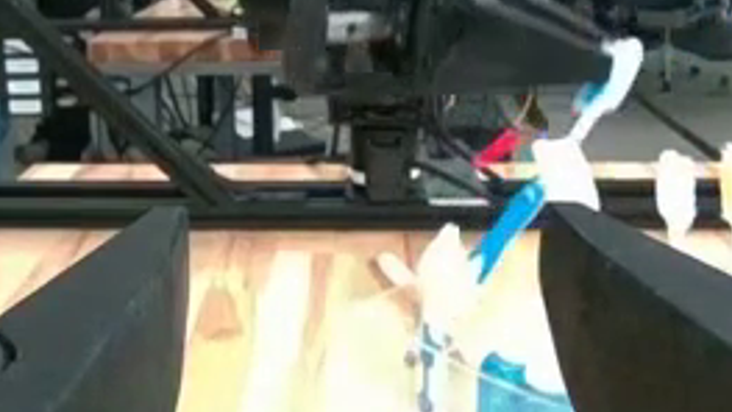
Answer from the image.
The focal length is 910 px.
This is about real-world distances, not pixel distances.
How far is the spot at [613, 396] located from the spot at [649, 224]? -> 26.6 inches
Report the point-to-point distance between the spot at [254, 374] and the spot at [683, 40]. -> 172.7 inches
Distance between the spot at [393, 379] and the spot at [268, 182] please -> 12.6 inches
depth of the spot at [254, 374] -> 20.8 inches
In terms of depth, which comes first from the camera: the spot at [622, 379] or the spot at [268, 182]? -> the spot at [622, 379]
